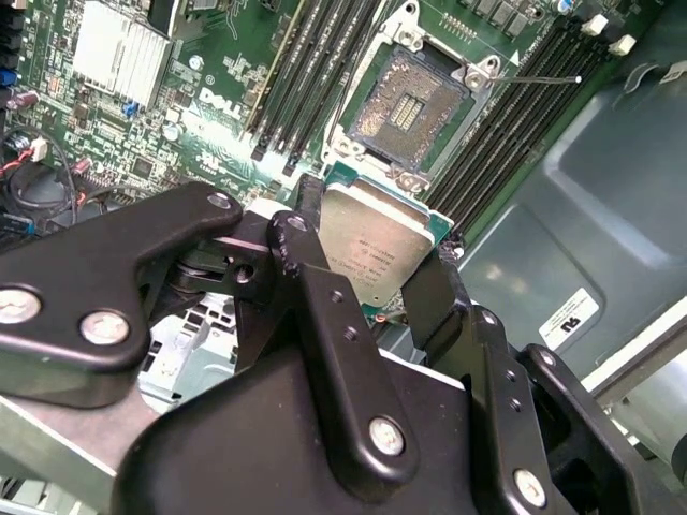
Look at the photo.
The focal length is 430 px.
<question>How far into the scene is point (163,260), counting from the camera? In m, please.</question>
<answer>0.085 m.</answer>
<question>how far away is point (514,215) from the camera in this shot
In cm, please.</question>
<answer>27.3 cm.</answer>
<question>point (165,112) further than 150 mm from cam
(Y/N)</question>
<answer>Y.</answer>
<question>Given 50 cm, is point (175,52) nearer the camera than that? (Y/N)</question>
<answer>Y.</answer>
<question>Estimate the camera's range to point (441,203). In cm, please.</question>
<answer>28.5 cm.</answer>
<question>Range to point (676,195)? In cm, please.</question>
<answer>17.7 cm.</answer>
